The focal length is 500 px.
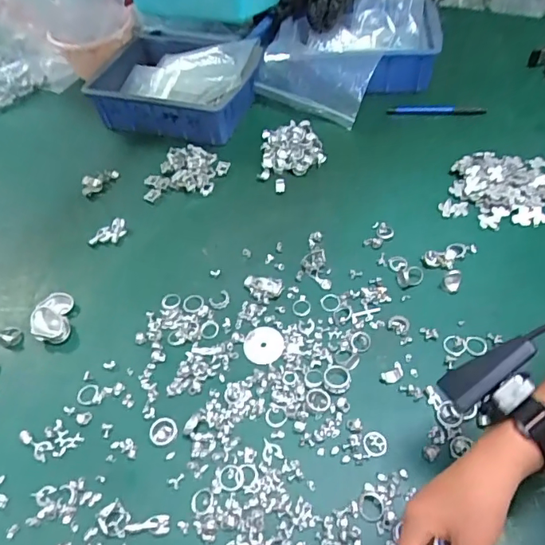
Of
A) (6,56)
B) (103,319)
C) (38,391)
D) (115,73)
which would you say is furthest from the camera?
(6,56)

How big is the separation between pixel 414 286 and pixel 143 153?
460 millimetres

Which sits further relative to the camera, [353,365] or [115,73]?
[115,73]

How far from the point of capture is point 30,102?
0.890 metres

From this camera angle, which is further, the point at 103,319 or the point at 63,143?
the point at 63,143

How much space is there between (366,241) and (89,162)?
0.445 metres

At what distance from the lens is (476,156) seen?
2.182 ft

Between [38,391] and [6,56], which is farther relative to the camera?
[6,56]

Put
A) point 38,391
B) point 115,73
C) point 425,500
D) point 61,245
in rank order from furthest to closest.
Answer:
point 115,73, point 61,245, point 38,391, point 425,500

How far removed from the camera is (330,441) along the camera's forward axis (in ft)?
1.526

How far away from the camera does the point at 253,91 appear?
2.624 feet

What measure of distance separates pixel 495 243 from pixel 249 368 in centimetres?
32.7

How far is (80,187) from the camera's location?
740 mm

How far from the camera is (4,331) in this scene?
57.9 cm

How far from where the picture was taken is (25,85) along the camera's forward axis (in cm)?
90.0

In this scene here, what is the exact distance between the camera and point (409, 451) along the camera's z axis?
45.4 cm

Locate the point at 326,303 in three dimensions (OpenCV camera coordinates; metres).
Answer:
(0.061, 0.035, 0.564)

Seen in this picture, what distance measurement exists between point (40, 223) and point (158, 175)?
18.1 cm

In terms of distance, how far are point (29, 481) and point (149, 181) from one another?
16.37 inches

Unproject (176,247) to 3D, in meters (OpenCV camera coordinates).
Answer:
(-0.123, -0.032, 0.643)

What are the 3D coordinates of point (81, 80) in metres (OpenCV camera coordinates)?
(-0.362, -0.363, 0.948)

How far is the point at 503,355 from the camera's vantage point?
1.183 feet

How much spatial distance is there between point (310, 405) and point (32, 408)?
0.940 ft
